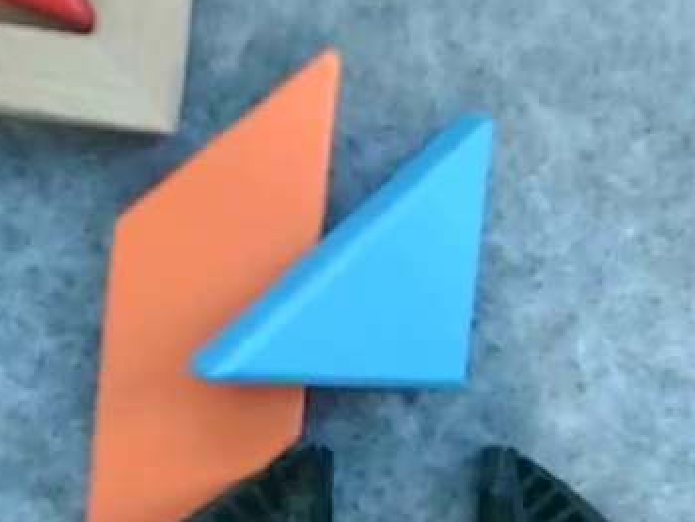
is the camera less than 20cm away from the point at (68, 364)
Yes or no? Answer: Yes
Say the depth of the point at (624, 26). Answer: Relative to the camera, the point at (624, 26) sits at a depth of 11.5cm.
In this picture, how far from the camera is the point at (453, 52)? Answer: The camera depth at the point at (453, 52) is 11.5cm.
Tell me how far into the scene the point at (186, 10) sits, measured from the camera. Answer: The camera is separated from the point at (186, 10) by 11.1cm.
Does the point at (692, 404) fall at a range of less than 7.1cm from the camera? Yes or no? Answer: No
